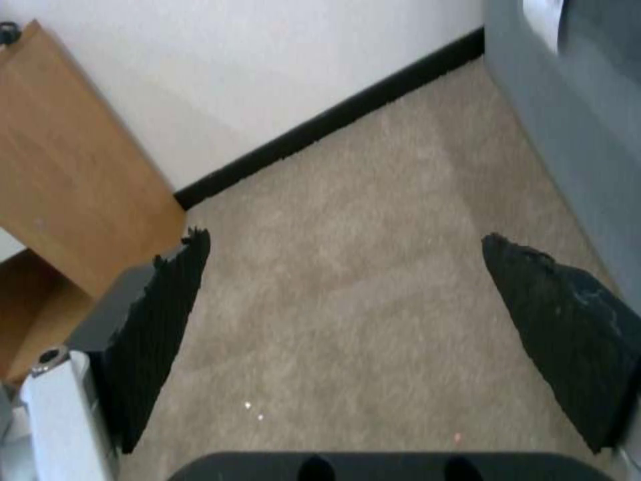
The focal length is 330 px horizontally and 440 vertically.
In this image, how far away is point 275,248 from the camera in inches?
27.88

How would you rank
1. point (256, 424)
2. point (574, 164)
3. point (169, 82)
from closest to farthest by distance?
point (574, 164) → point (256, 424) → point (169, 82)

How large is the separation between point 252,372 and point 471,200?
446mm

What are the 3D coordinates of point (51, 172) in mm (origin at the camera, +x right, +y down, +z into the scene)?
(-491, -94, 585)

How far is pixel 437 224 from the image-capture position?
56.9 cm

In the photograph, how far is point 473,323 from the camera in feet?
1.52

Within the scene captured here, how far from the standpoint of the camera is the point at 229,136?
81.7cm

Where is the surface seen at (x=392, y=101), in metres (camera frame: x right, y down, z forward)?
(0.171, -0.253, 0.784)

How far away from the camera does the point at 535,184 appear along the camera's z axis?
0.53m

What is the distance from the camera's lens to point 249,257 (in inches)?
28.63

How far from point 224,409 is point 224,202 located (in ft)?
1.44

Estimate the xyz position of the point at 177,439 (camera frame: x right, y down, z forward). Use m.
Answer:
(-0.255, 0.263, 0.573)

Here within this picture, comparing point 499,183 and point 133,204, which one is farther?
point 133,204

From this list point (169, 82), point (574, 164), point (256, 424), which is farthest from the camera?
point (169, 82)

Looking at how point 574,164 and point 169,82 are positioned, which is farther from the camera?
point 169,82

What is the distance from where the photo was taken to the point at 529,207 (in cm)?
51.3

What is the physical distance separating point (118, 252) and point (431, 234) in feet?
2.06

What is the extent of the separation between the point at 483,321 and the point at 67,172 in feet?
2.47

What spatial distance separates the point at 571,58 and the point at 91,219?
78.8cm

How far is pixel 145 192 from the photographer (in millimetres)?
797

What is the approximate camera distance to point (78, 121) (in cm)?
66.2

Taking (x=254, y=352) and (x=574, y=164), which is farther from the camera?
(x=254, y=352)

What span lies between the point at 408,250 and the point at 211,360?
0.40 m
